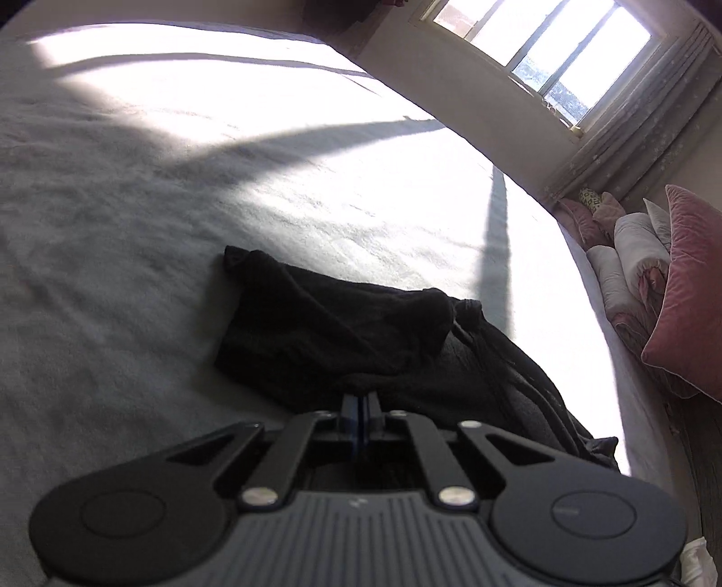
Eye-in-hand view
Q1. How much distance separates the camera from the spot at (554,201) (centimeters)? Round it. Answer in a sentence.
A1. The spot at (554,201) lies at roughly 188 cm from the camera.

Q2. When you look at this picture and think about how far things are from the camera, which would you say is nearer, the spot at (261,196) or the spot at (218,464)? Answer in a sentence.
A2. The spot at (261,196) and the spot at (218,464) differ in depth, and the closer of them is the spot at (218,464).

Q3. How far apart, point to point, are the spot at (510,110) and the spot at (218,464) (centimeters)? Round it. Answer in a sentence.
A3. Going straight from the spot at (510,110) to the spot at (218,464) covers 250 cm.

